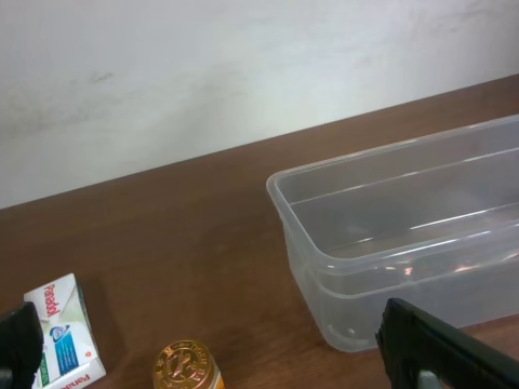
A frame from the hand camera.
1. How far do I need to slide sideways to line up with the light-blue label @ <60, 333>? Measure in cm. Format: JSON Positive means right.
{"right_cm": -12.9}
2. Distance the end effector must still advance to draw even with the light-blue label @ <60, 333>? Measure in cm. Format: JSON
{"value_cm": 14.1}
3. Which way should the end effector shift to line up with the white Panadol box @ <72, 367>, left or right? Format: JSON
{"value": "left"}
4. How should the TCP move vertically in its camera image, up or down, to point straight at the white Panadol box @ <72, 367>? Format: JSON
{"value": "down"}
